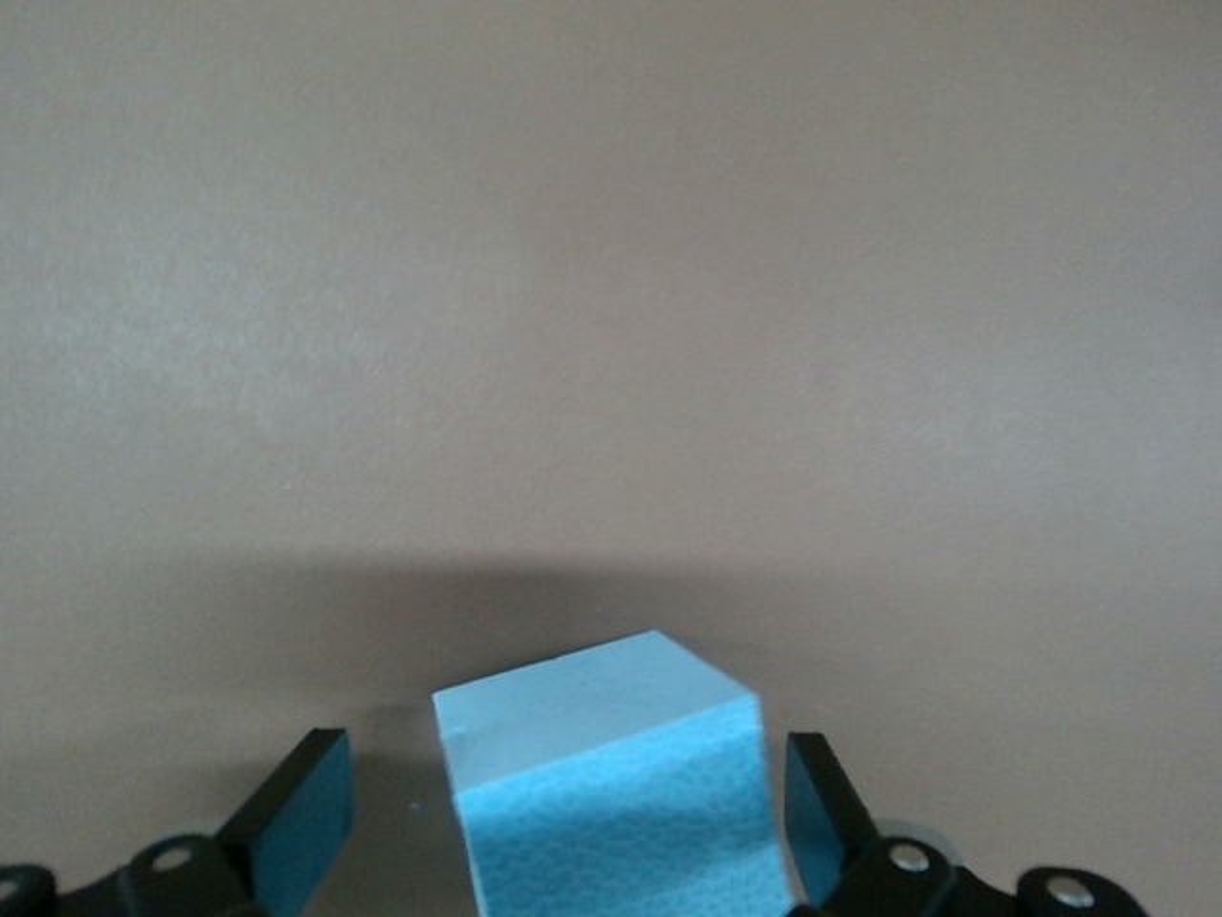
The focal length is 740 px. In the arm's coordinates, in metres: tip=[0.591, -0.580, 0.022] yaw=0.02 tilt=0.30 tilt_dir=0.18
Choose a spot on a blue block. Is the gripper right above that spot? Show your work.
Blue block: at (611, 765)
Spot straight below the gripper: (570, 746)
Error right in the image: about -0.001 m
Error up in the image: about 0.012 m, after correcting for the viewing angle (in raw pixels, the point is below the landing spot)
Image right, in the arm's axes = (cos(yaw), sin(yaw)) = (cos(0.02), sin(0.02)) = (1.000, 0.020)
Image up, in the arm's axes = (-sin(yaw), cos(yaw)) = (-0.020, 1.000)
Move = error right * image right + error up * image up = -0.001 * (1.000, 0.020) + 0.012 * (-0.020, 1.000) = (-0.001, 0.012) m
Goal = tip + move = (0.591, -0.580) + (-0.001, 0.012) = (0.590, -0.568) m
Distance to move = sqrt((-0.001)^2 + 0.012^2) = 0.012 m
Lined up (within 0.02 m)? 0.012 < 0.02, so yes
